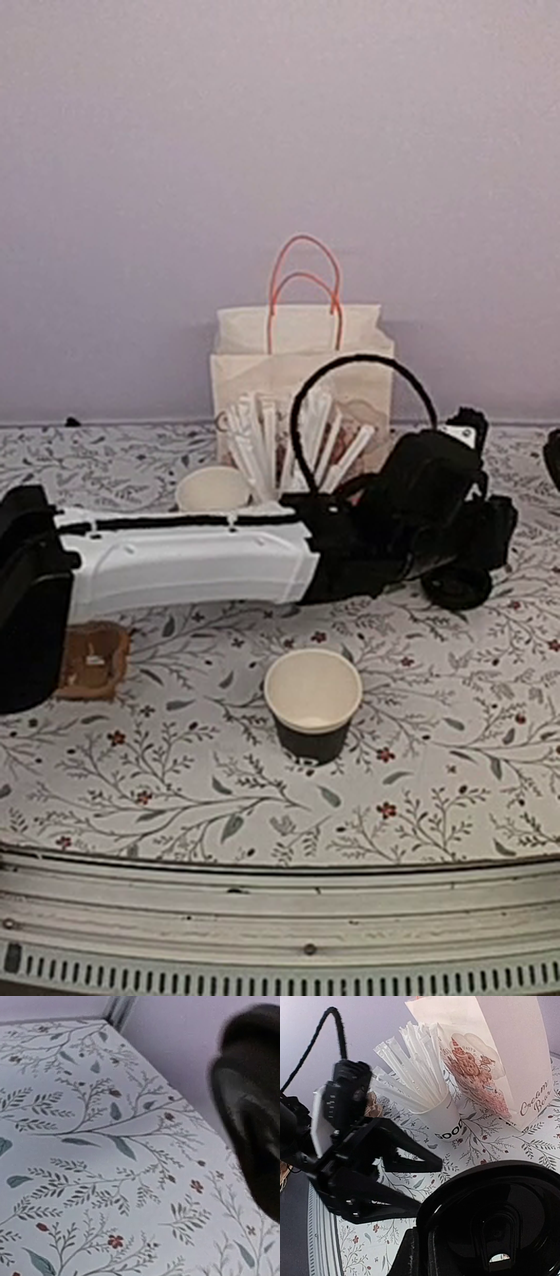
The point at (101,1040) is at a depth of 0.518 meters.
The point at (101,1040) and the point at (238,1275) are 0.369 meters apart.
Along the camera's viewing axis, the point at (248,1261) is 0.344 meters out.
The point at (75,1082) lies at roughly 0.422 meters from the camera.
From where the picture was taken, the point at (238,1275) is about 0.326 meters away.
